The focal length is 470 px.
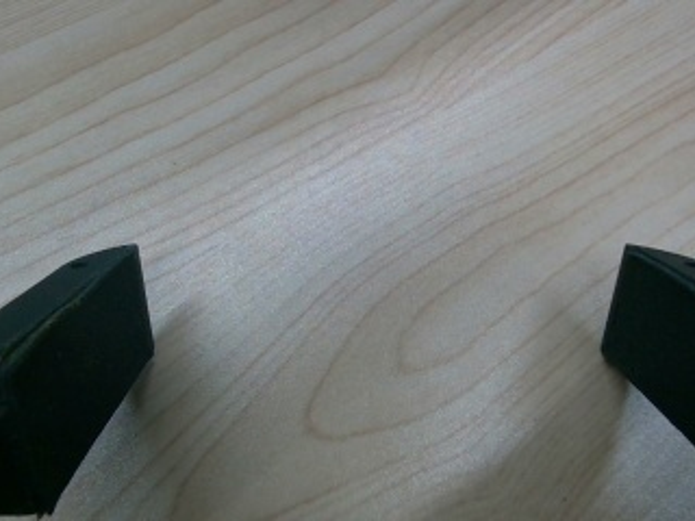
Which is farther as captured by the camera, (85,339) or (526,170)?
(526,170)

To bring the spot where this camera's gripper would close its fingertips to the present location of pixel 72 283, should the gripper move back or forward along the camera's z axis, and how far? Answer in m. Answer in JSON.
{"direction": "back", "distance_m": 0.037}

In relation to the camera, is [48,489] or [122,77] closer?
[48,489]

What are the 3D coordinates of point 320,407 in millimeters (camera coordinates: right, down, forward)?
(-7, 39, 125)

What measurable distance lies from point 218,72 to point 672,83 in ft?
0.520

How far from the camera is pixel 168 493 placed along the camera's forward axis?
0.117 m

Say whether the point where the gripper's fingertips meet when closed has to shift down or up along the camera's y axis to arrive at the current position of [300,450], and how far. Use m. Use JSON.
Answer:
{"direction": "down", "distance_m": 0.047}

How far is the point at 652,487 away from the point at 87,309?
13.7 centimetres

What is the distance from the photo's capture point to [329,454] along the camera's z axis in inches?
4.76

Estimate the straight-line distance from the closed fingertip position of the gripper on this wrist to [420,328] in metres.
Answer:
0.031

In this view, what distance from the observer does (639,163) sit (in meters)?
0.155

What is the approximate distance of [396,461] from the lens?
120mm

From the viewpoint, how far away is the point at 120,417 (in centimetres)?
10.1

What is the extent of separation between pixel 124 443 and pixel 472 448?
3.31 inches

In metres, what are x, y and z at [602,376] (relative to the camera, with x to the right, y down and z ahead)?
(0.070, 0.032, 0.129)

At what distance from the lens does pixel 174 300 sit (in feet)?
0.440

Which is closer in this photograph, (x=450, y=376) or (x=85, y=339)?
(x=85, y=339)

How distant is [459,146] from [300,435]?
102 millimetres

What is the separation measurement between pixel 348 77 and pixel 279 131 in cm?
3.2

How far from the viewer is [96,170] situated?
147 millimetres

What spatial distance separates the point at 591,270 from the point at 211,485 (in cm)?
12.2

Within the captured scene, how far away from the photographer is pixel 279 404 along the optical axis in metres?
0.125

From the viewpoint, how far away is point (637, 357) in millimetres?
95

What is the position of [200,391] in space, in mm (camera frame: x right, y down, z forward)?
(-39, 35, 125)

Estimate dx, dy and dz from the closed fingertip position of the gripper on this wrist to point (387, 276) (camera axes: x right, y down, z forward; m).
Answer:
(0.004, 0.003, 0.027)
